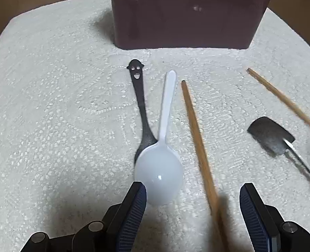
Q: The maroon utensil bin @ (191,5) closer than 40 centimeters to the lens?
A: yes
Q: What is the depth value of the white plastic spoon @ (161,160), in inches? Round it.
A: It's about 6 inches away.
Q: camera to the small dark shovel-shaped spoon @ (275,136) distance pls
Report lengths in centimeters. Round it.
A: Around 16 centimeters.
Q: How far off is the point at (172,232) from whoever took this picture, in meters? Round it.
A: The depth is 0.12 meters.
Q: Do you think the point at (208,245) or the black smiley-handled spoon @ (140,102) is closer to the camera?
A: the point at (208,245)
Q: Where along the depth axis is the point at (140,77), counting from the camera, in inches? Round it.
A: Maybe 8 inches.
